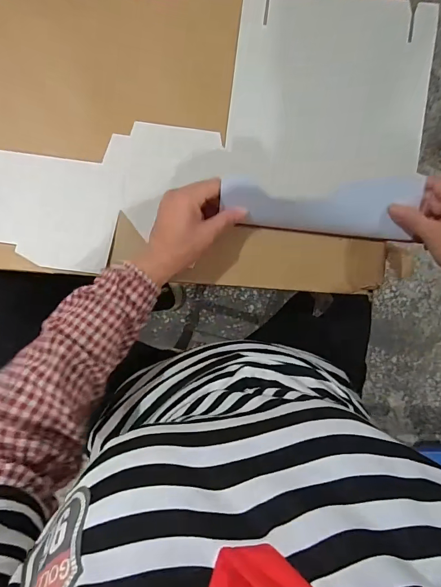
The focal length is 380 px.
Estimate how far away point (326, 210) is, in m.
0.407
